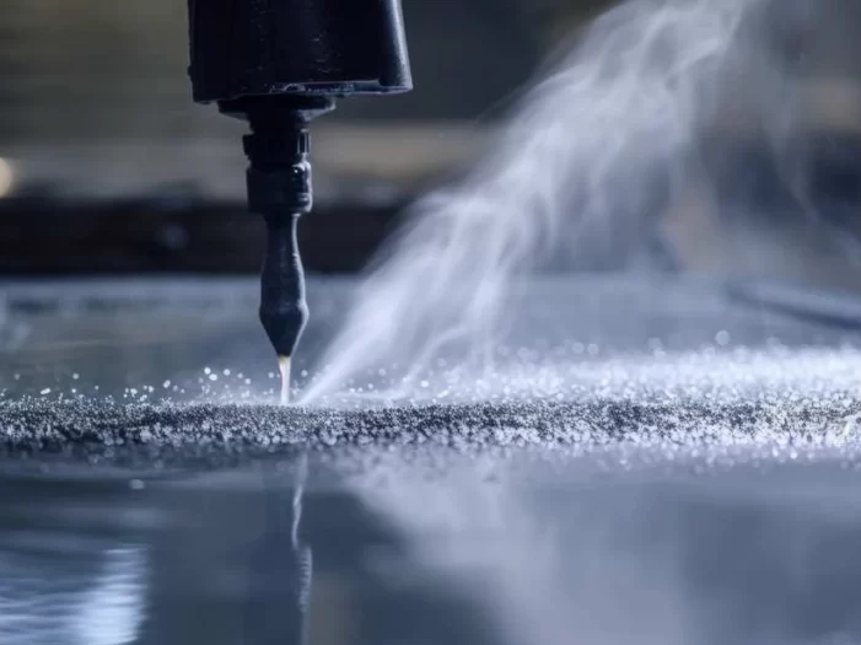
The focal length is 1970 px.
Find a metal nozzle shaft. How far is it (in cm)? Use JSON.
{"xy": [283, 285], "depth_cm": 65.2}
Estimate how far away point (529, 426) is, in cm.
60.2
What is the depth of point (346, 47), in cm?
61.1
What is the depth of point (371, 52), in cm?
61.5
